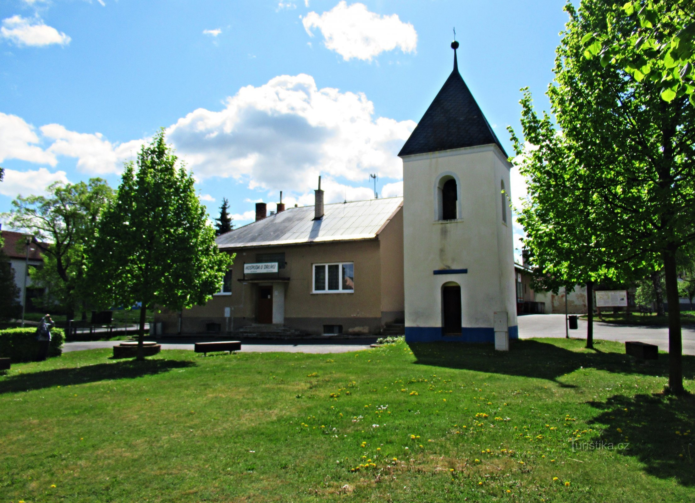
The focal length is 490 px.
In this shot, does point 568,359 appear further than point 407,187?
No

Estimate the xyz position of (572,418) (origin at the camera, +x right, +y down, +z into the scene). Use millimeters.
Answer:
(3589, 2666, 7773)

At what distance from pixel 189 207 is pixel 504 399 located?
12.9 metres

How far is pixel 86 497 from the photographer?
17.1ft

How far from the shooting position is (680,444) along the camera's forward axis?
21.2 ft

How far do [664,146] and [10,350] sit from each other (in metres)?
21.7

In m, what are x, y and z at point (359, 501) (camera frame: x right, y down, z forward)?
(0.12, 2.50, 4.88)

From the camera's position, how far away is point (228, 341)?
20906 millimetres

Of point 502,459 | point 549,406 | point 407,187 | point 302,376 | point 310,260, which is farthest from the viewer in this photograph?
point 310,260

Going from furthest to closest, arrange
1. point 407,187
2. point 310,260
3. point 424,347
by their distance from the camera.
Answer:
point 310,260
point 407,187
point 424,347

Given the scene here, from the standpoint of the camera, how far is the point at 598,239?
999cm

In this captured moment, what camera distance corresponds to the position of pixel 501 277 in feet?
64.2

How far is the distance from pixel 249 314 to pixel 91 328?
1163cm

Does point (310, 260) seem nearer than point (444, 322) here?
No

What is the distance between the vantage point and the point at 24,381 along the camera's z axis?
1339cm

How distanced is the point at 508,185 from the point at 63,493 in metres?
21.0

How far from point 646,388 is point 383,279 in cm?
1704

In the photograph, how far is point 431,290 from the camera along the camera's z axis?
20.5m

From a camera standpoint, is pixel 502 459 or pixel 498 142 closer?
pixel 502 459

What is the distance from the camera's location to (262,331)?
2886 centimetres

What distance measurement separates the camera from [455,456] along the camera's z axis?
6.11m

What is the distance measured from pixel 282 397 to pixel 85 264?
1027 centimetres

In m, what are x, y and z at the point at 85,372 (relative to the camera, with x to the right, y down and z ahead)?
(-8.16, 3.76, 15.17)
